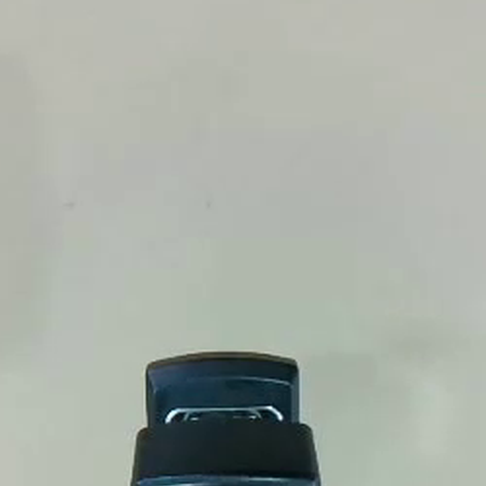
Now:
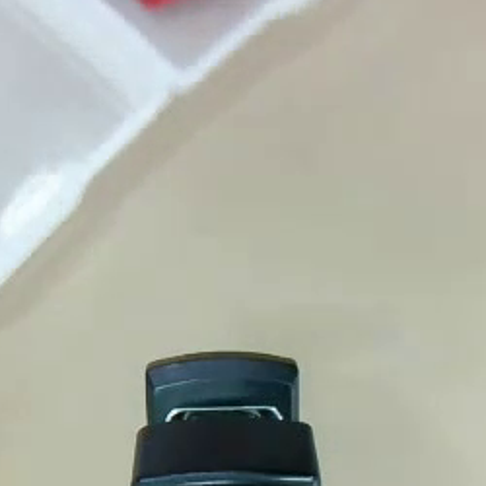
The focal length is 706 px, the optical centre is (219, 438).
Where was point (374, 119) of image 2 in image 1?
[98, 14]
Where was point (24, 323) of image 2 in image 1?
out of view
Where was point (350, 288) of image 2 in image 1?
[93, 228]
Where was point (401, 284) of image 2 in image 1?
[161, 209]
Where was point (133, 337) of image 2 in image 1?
out of view
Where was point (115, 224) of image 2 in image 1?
out of view
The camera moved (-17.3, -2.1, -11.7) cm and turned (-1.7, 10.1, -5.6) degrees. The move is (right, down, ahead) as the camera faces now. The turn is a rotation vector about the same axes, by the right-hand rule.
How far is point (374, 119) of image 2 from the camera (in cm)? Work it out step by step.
In image 1: (98, 14)
Lens distortion: too large to triangulate
Depth by eye ≈ 37.7 cm
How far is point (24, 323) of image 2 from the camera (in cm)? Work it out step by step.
In image 1: out of view, so can't triangulate
Depth by eye ≈ 39.1 cm
